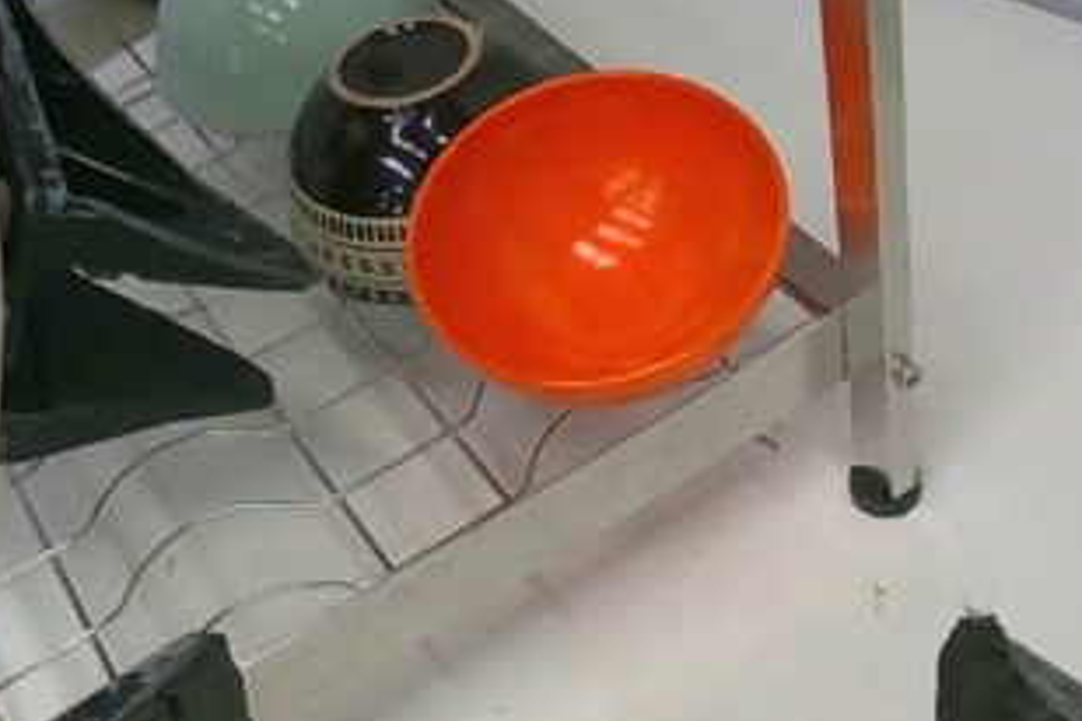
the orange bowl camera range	0.455 meters
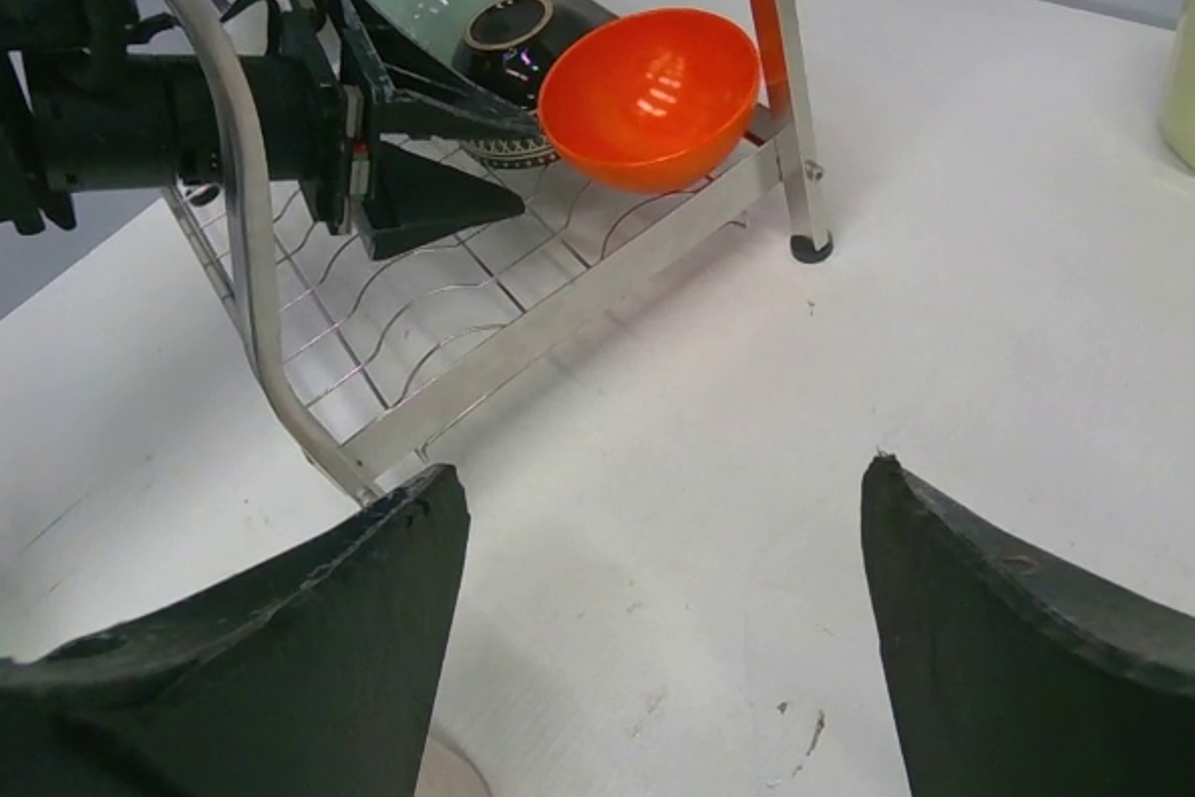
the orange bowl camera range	0.435 meters
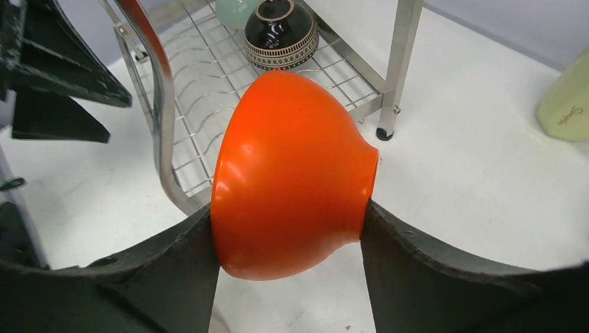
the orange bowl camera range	0.114 meters
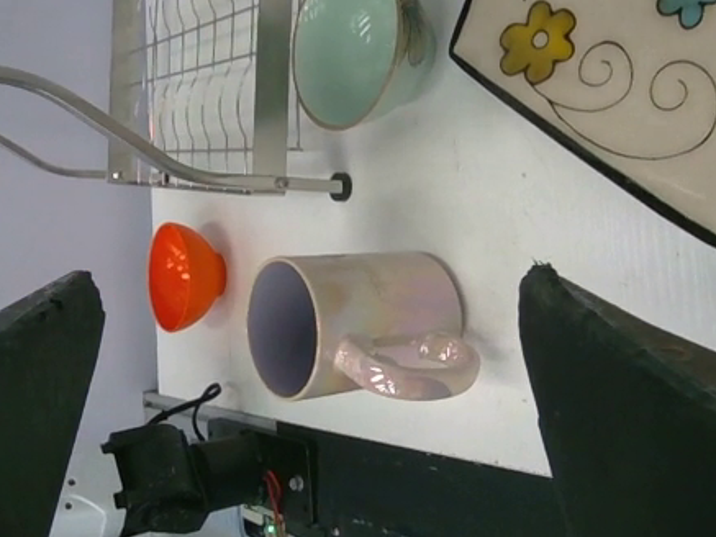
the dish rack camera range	0.741 meters
